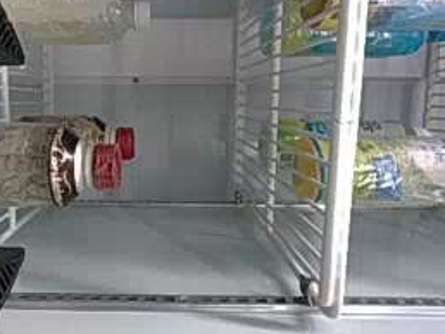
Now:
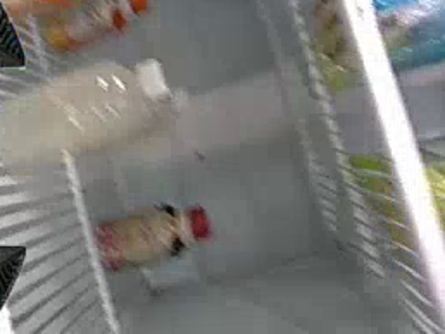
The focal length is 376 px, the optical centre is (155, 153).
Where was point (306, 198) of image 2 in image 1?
[222, 147]
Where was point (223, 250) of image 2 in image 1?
[133, 176]
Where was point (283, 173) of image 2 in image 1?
[210, 118]
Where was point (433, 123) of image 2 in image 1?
hidden
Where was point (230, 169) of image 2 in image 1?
[162, 101]
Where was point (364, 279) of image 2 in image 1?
[253, 226]
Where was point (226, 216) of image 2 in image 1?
[146, 144]
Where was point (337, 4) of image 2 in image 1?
out of view
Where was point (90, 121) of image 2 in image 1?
out of view
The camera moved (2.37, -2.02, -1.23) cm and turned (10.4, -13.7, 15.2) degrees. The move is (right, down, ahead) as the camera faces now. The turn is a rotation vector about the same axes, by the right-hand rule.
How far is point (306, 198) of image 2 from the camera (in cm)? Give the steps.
In image 1: (222, 147)
Lens distortion: small
Corrected for the turn = (222, 147) rotated by (-10.4, 13.7, -15.2) degrees = (326, 186)
Disparity in x = 326 − 306 = 20 px
Pixels from centre = 326 − 155 = 171 px
Depth = (focal length × move right − pixels from centre × move ahead) / disparity = (376 × 2.37 − 171 × (-1.23)) / 20 = (891.12 − (-210.33)) / 20 = 1101.45 / 20 = 55.1 cm
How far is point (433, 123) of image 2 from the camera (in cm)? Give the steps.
In image 1: hidden, so can't triangulate
Depth ≈ 51.0 cm
